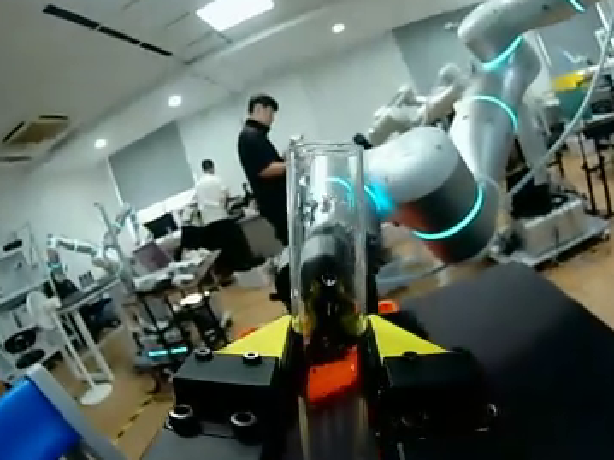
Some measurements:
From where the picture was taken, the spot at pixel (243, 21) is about 3097 mm away.
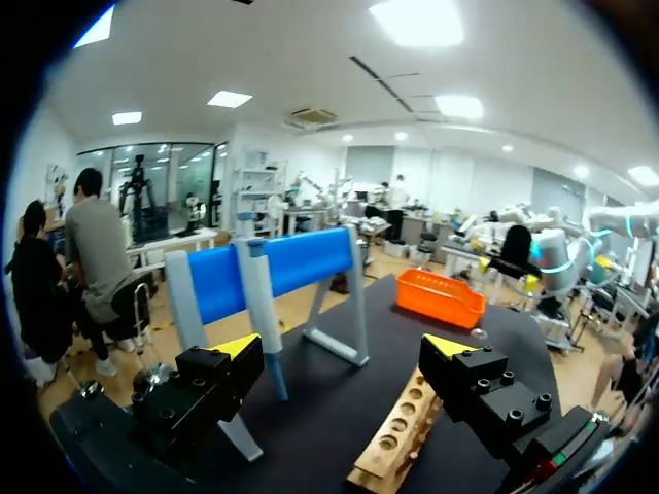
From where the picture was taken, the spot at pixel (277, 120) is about 3888 mm away.
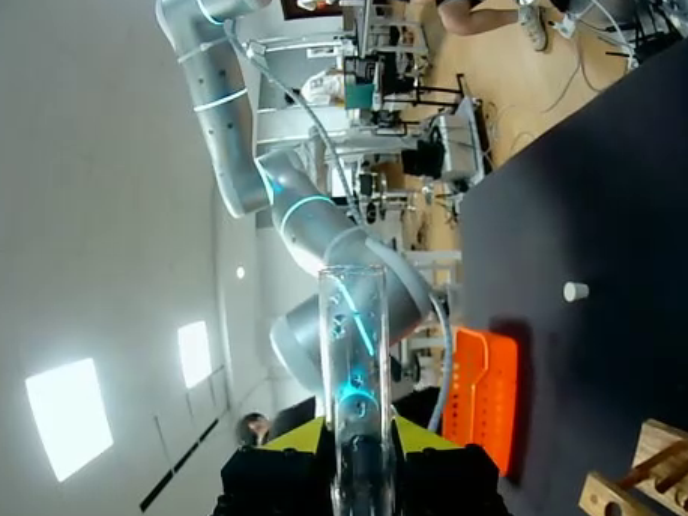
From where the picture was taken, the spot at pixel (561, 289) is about 346 mm away.
